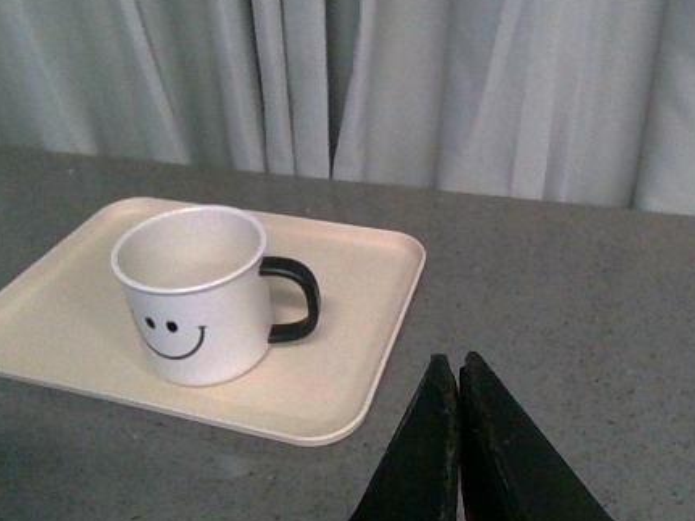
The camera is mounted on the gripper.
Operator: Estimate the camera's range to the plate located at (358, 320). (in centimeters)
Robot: 48.8 centimetres
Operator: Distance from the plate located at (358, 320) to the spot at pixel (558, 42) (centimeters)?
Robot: 28.2 centimetres
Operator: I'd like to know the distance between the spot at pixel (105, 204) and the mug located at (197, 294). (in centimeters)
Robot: 32.7 centimetres
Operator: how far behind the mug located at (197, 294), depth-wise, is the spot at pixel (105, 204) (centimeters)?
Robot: 27.8 centimetres
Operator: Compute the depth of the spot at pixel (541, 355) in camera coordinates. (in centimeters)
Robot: 44.4 centimetres
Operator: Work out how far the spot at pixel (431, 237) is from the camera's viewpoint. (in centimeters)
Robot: 57.9 centimetres
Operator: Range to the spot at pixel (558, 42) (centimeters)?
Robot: 51.4 centimetres
